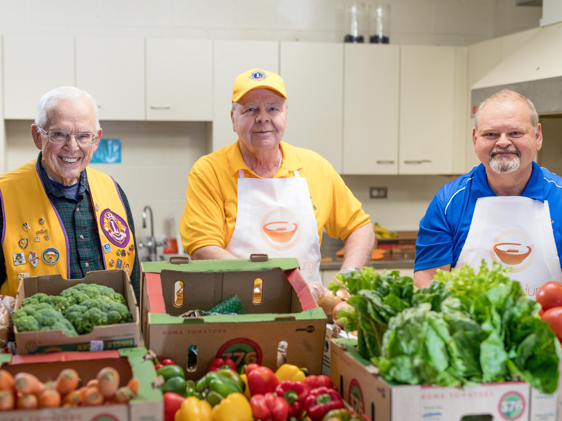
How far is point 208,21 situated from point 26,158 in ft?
4.81

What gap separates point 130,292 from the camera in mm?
1246

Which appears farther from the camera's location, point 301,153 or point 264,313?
point 301,153

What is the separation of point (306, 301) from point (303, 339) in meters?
0.14

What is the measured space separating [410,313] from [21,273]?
1176 mm

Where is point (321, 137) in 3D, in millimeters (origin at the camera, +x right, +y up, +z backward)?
(260, 467, -3521)

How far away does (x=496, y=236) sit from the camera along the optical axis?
1.79 metres

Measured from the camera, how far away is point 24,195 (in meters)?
1.68

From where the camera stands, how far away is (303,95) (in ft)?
11.4

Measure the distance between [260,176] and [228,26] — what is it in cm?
198

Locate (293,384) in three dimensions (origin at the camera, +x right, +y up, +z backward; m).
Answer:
(0.02, -0.35, -1.10)

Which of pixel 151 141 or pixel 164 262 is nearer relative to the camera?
pixel 164 262

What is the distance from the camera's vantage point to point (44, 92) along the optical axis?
313 cm

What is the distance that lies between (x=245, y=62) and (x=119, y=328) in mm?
2563

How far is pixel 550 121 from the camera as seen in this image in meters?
3.18

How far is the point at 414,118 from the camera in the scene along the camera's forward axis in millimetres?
3647

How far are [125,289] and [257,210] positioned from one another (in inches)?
26.2

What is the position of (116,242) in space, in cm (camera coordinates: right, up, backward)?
(-53, -10, -176)

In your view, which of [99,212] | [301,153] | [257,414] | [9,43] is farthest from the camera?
[9,43]

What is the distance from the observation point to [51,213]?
169 centimetres

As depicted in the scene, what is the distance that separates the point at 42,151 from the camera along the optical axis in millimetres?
1695

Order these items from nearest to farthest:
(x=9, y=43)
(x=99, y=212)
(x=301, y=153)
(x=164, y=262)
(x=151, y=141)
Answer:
1. (x=164, y=262)
2. (x=99, y=212)
3. (x=301, y=153)
4. (x=9, y=43)
5. (x=151, y=141)

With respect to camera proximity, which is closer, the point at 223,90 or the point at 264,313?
the point at 264,313
